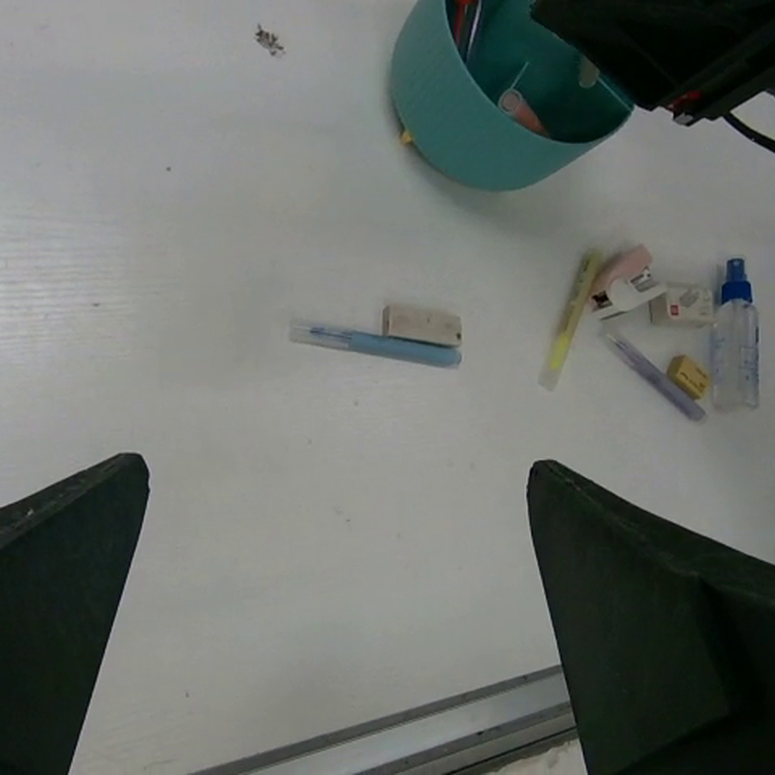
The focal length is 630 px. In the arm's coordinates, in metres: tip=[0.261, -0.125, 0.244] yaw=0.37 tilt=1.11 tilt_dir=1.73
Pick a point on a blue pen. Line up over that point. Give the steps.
Blue pen: pixel (378, 344)
Going straight down, the gripper lands at: (186, 495)
Offset right in the picture ~ 0.113 m
Offset up in the picture ~ 0.097 m
Picture right, in the arm's axes = (cos(yaw), sin(yaw)) = (cos(0.37), sin(0.37)) = (0.932, 0.362)
Picture up, in the arm's axes = (-sin(yaw), cos(yaw)) = (-0.362, 0.932)
Move = offset right * picture right + offset up * picture up = 0.113 * (0.932, 0.362) + 0.097 * (-0.362, 0.932) = (0.070, 0.131) m
Target = tip + move = (0.261, -0.125) + (0.070, 0.131) = (0.331, 0.006) m
Length of the move = sqrt(0.070**2 + 0.131**2) = 0.149 m
Lined up already (within 0.02 m)? 0.149 >= 0.02, so no
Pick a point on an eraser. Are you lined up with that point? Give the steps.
Eraser: pixel (422, 322)
Going straight down, the gripper lands at: (186, 495)
Offset right in the picture ~ 0.142 m
Offset up in the picture ~ 0.114 m
Picture right, in the arm's axes = (cos(yaw), sin(yaw)) = (cos(0.37), sin(0.37)) = (0.932, 0.362)
Picture up, in the arm's axes = (-sin(yaw), cos(yaw)) = (-0.362, 0.932)
Move = offset right * picture right + offset up * picture up = 0.142 * (0.932, 0.362) + 0.114 * (-0.362, 0.932) = (0.091, 0.158) m
Target = tip + move = (0.261, -0.125) + (0.091, 0.158) = (0.352, 0.033) m
Length of the move = sqrt(0.091**2 + 0.158**2) = 0.182 m
Lined up (within 0.02 m)? 0.182 >= 0.02, so no
